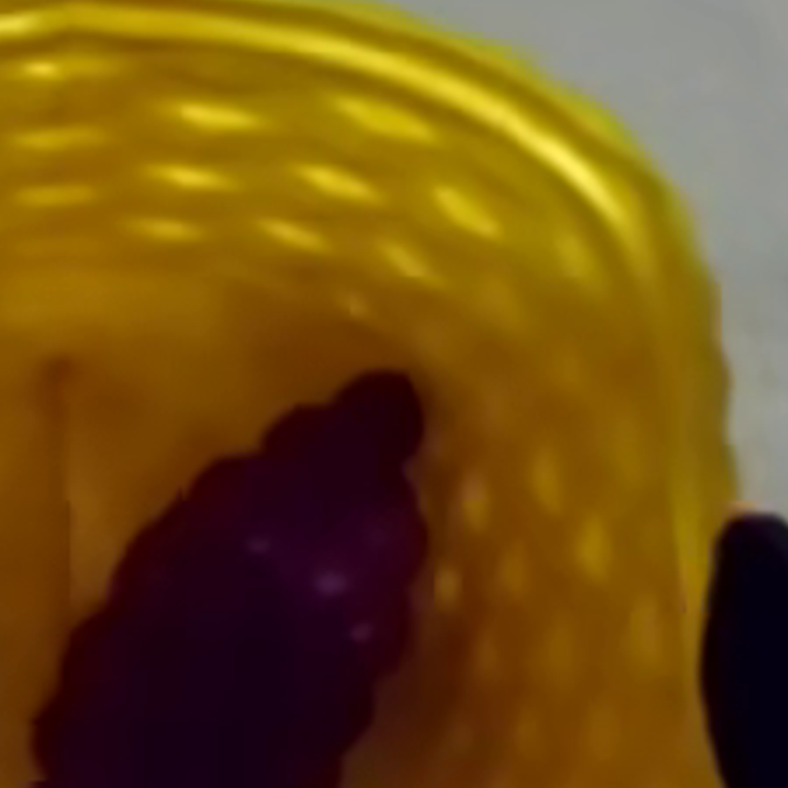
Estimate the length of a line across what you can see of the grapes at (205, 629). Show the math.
Real span ≈ 4.9 cm
Endpoints: (110, 584), (375, 711)
Apparent span = √((375 - 110)² + (711 - 584)²) = 294 px
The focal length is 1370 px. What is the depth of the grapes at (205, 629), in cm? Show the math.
Distance from the camera = focal length × real span / apparent span = 1370 × 4.9 / 294 = 22.8 cm
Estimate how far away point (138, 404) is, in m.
0.269
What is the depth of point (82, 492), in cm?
26.2
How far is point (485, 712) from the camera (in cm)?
24.0
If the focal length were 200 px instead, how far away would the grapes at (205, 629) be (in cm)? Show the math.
Distance from the camera = focal length × real span / apparent span = 200 × 4.9 / 294 = 3.3 cm
